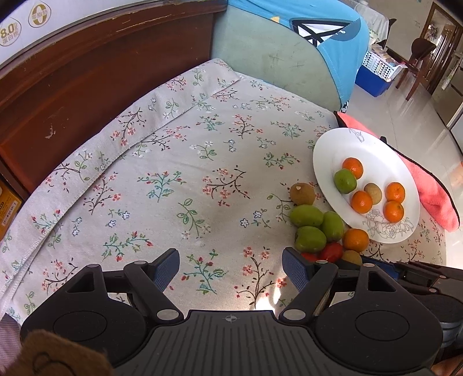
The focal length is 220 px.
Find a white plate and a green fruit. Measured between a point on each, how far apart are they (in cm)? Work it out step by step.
White plate: pixel (383, 167), depth ≈ 30.1 cm
Green fruit: pixel (303, 214), depth ≈ 22.0 cm
Offset in the image plane ≈ 19.6 cm
Depth offset = 30.1 - 22.0 = 8.1 cm
Distance = √(offset in the image plane² + depth offset²) = √(19.6² + 8.1²) = 21.2 cm
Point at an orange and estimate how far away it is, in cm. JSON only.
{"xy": [360, 201], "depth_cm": 23.9}
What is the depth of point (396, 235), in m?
0.230
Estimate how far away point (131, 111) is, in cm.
25.6
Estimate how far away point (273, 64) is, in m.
0.389
